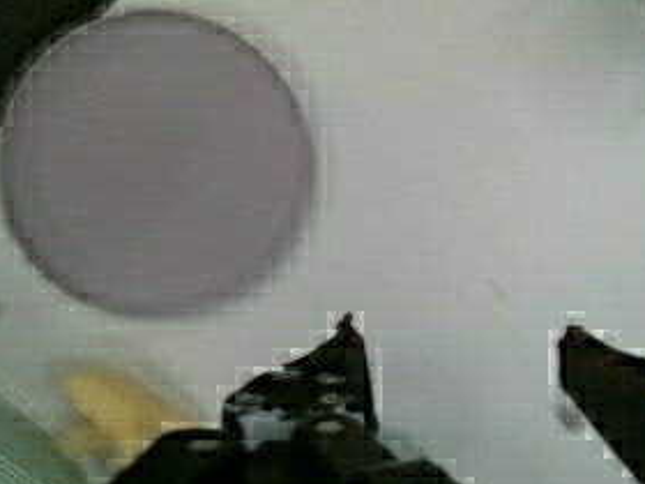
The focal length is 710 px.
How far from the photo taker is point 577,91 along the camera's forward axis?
465 millimetres

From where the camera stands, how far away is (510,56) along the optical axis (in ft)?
1.528

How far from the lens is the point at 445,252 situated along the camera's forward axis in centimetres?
46.5

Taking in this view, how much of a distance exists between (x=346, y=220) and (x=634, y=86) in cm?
20.9

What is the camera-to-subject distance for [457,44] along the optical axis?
466mm

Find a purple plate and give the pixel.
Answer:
(155, 162)

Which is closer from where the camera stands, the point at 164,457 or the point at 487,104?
the point at 164,457

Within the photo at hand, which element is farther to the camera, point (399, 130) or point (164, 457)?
point (399, 130)

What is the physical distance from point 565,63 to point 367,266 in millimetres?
187

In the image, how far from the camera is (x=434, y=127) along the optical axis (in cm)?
46.6

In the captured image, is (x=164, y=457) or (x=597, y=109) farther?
(x=597, y=109)

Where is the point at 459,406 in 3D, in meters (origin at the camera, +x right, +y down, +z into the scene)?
(0.089, 0.107, 0.464)

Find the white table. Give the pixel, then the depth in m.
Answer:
(521, 167), 0.465 m

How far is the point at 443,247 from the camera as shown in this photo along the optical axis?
1.526 feet

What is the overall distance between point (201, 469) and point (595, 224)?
0.419 m

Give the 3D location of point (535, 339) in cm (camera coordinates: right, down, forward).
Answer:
(14.0, 6.4, 46.5)

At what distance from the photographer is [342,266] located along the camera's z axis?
1.529ft

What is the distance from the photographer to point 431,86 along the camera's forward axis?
0.466m

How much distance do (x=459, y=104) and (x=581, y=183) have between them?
0.095m
